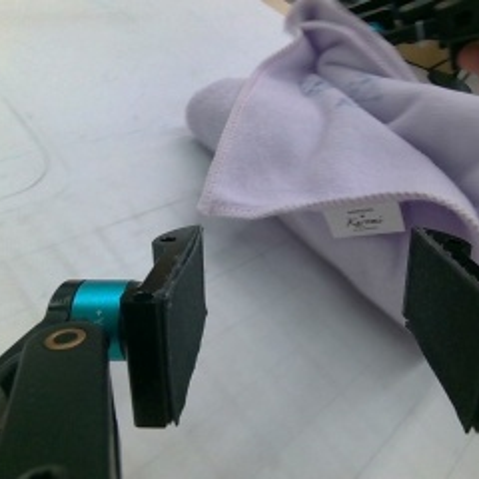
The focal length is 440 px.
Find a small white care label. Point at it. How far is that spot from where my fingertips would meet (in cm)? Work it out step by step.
Where the fingertips would meet: pixel (300, 268), depth ≈ 11.4 cm
Small white care label: pixel (352, 224), depth ≈ 19.0 cm
Ahead = object depth - fingertip depth = 19.0 - 11.4 = 7.6 cm
Right of the fingertips ≈ 2.9 cm
Down from the fingertips ≈ -1.4 cm
Total distance = √(ahead² + right² + down²) = √(7.6² + 2.9² + (-1.4)²) = 8.3 cm
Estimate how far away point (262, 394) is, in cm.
16.4
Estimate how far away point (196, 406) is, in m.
0.15
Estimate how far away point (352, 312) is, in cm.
20.7
